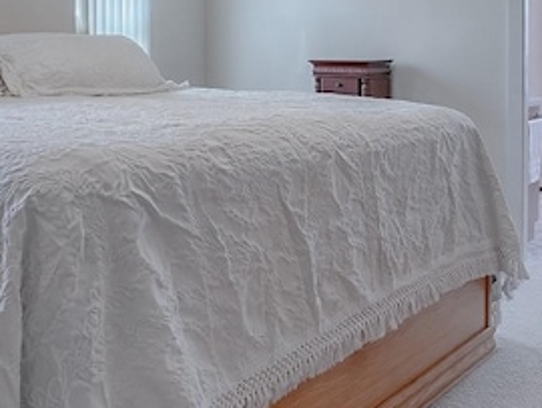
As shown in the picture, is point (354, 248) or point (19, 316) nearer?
point (19, 316)

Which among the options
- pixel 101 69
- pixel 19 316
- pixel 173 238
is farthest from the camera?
pixel 101 69

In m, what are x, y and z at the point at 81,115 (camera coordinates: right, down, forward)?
(-0.54, -0.25, 1.92)

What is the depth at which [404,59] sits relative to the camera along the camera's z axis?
423 cm

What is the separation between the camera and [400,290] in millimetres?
2063

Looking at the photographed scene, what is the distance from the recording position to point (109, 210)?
1198mm

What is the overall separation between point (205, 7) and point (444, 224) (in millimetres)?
3247

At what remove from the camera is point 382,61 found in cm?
424

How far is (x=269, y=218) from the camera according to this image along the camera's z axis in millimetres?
1591

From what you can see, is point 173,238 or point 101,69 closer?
point 173,238

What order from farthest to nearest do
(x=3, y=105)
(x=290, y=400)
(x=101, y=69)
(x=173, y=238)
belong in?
(x=101, y=69)
(x=3, y=105)
(x=290, y=400)
(x=173, y=238)

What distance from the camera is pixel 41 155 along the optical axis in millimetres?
1185

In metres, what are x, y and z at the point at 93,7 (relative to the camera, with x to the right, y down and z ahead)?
(-1.10, -1.22, 4.09)

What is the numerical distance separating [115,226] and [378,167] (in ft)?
3.16

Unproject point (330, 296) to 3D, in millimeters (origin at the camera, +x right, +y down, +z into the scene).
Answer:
(130, 215, 1779)

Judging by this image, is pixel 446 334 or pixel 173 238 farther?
pixel 446 334

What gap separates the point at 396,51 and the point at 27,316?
3.53 metres

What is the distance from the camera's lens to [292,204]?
5.43ft

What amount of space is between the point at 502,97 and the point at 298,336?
270 centimetres

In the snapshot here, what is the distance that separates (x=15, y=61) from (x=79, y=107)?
0.82 m

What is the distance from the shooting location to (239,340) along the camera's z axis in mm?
1493

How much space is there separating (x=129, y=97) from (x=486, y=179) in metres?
1.37

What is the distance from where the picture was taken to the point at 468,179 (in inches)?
97.4
